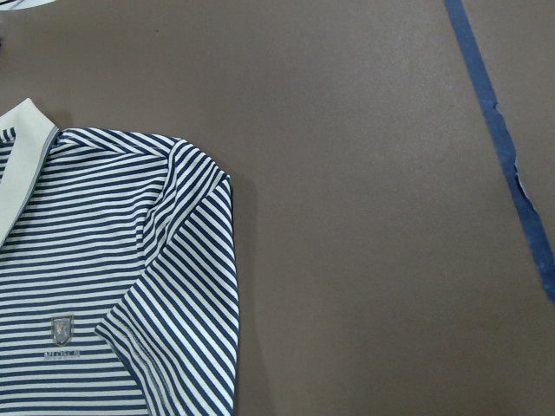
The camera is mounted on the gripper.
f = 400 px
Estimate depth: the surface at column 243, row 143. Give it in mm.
290 millimetres from the camera.
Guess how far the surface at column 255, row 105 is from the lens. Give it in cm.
Its depth is about 29.3 centimetres.
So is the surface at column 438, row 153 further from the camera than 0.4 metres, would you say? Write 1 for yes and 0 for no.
0
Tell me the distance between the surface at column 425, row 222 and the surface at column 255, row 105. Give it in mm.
roughly 144 millimetres
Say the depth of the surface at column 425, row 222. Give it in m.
0.241 metres or so.
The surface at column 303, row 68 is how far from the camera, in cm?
It's roughly 28.7 centimetres from the lens.
